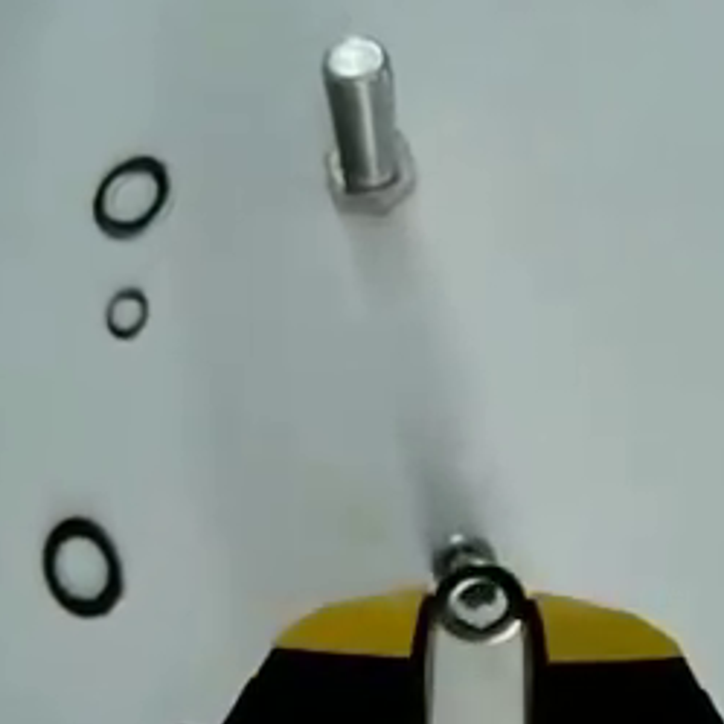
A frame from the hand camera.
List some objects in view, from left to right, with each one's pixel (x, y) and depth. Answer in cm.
- silver metal bolt: [370, 167], 19.3 cm
- silver metal bolt: [481, 600], 13.0 cm

